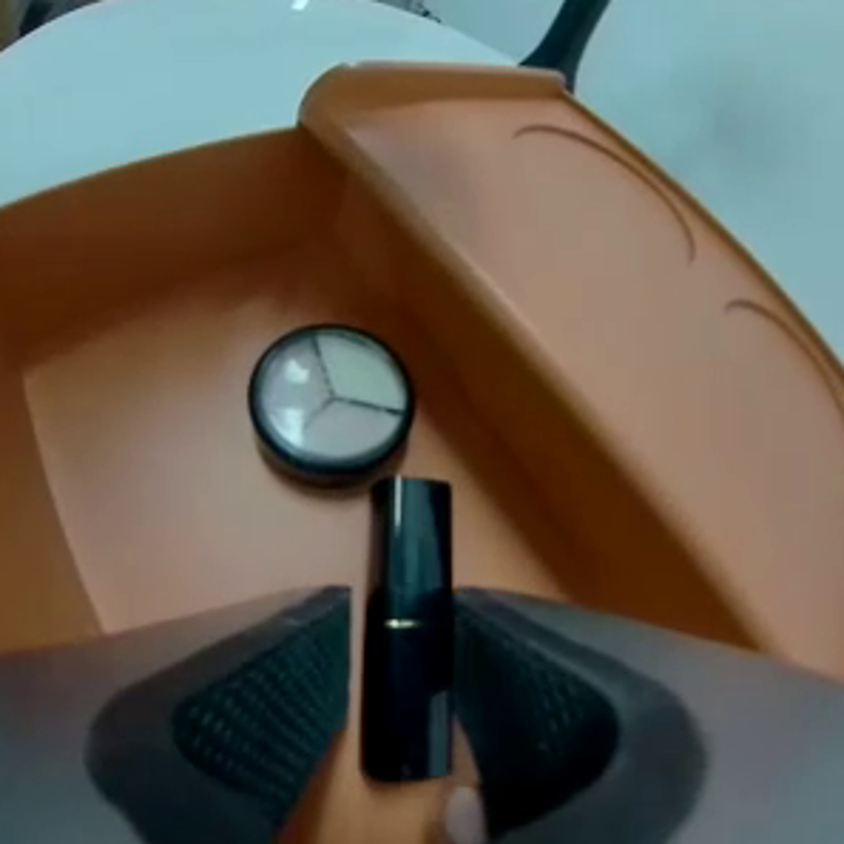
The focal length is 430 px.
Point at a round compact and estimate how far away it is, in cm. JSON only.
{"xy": [328, 393], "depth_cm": 12.5}
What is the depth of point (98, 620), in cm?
8.9
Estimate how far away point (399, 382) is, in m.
0.133
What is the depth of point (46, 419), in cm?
11.0
